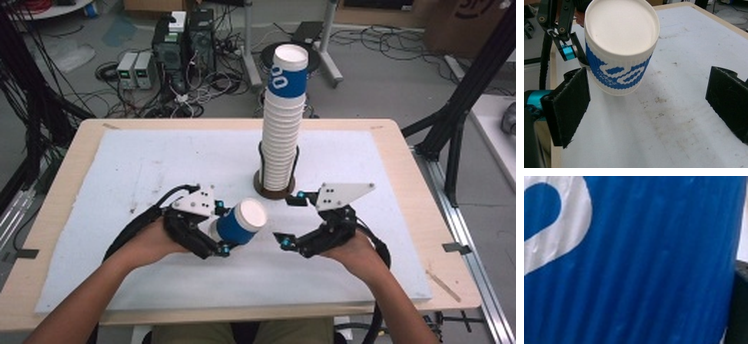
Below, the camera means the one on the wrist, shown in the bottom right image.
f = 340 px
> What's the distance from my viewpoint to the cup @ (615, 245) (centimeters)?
6.0 cm
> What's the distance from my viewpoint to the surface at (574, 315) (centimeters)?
6.3 cm
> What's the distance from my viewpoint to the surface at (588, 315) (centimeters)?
6.3 cm
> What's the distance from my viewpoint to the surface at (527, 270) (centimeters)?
6.2 cm
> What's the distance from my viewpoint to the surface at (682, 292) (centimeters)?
6.5 cm
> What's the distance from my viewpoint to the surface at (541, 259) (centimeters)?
6.1 cm
